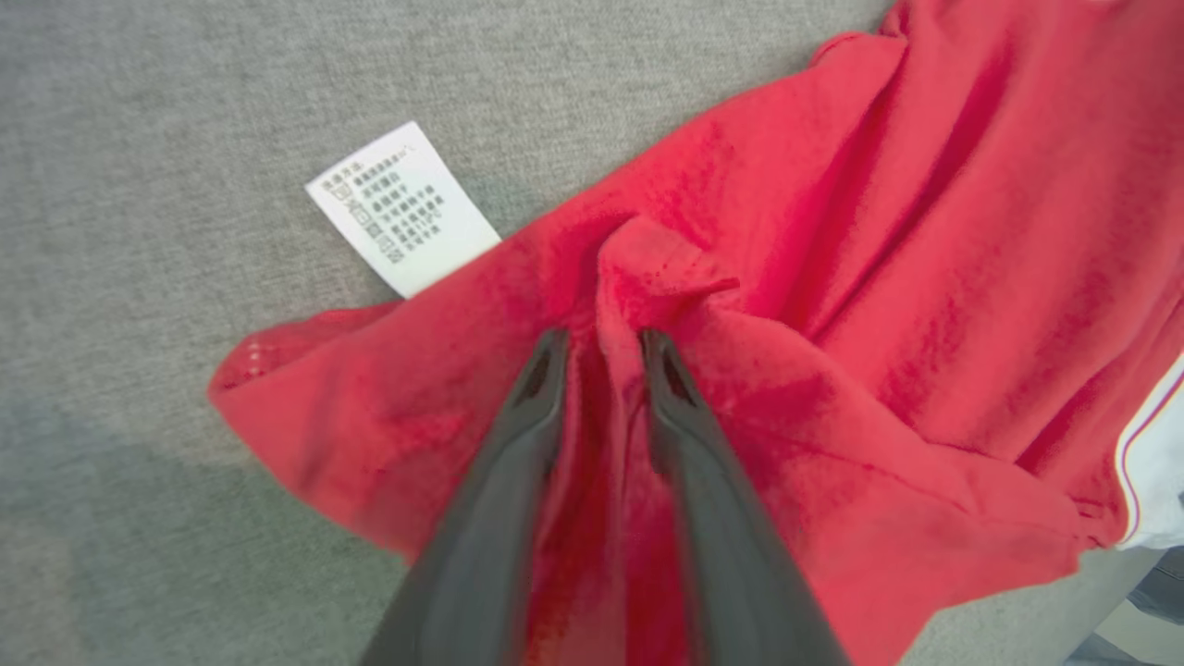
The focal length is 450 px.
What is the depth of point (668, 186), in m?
0.112
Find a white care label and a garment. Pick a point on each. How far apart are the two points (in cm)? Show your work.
White care label: at (392, 200), depth ≈ 9.9 cm
Garment: at (890, 237), depth ≈ 13.1 cm
Offset in the image plane ≈ 13.0 cm
Depth offset = 13.1 - 9.9 = 3.2 cm
Straight-line distance = √(offset in the image plane² + depth offset²) = √(13.0² + 3.2²) = 13.4 cm
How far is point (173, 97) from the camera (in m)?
0.088
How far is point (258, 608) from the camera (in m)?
0.095
